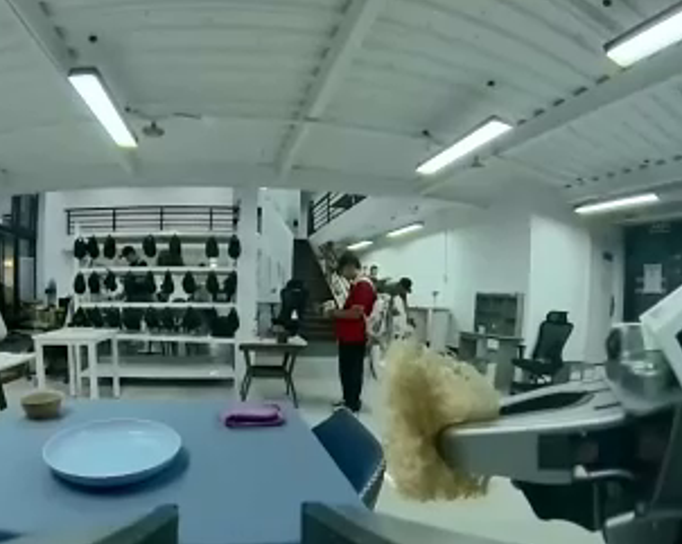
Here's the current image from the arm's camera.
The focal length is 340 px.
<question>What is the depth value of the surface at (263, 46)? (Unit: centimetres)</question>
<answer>Somewhere near 219.6 centimetres.</answer>
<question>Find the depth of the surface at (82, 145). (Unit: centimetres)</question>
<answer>I'd say 287.7 centimetres.</answer>
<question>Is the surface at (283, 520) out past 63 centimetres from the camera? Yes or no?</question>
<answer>no</answer>
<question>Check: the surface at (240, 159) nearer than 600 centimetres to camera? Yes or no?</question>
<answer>yes</answer>
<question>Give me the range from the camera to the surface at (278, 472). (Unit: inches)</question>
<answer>That's 19.7 inches.</answer>
